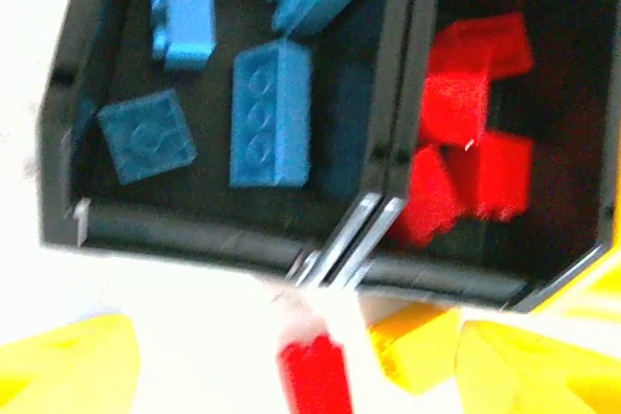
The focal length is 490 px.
- Which side of the loose red lego at pixel [316, 384], right or left in the camera view, faces away from the yellow lego at pixel [417, 347]?
- Left
- If the gripper moved right, as seen from its wrist camera, would that carry it toward the yellow lego at pixel [417, 347]?
- Yes
- With the camera held level facing south, which way from centre lies the black bin at pixel [494, 120], west or east?
- West
